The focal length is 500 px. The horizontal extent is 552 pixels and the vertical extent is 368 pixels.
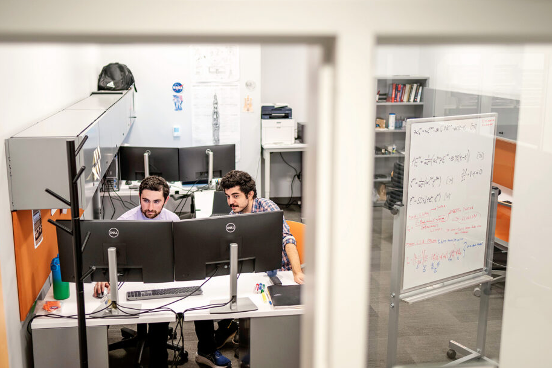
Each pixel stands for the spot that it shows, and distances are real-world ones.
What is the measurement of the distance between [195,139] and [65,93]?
267cm

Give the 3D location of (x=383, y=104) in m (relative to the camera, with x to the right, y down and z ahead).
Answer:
(0.49, -0.36, 2.26)

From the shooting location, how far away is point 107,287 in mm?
3092

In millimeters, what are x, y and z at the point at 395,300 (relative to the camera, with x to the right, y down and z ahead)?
(724, 705, 3029)

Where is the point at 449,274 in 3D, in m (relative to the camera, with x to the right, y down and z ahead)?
(1.07, 0.56, 3.10)

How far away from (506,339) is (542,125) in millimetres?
871

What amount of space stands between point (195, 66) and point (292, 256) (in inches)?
158

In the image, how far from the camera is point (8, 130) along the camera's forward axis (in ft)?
8.87

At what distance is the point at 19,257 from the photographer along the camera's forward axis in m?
2.79

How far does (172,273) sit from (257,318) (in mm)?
587

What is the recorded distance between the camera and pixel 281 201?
25.2 ft

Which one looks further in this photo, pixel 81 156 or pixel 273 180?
pixel 273 180

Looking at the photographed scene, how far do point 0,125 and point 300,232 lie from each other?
2099mm

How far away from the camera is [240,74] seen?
6.68 meters

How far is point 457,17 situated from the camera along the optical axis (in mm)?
800

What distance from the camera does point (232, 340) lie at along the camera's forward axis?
3.89 m

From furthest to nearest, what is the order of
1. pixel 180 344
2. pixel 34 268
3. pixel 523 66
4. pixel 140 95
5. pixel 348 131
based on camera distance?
pixel 140 95 → pixel 180 344 → pixel 34 268 → pixel 523 66 → pixel 348 131

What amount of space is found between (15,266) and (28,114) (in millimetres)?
973

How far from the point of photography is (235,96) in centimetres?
674

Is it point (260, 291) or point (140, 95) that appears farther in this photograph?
point (140, 95)

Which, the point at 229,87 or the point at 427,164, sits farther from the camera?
the point at 229,87

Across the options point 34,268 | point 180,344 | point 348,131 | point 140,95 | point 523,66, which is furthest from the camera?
point 140,95

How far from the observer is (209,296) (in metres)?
3.10
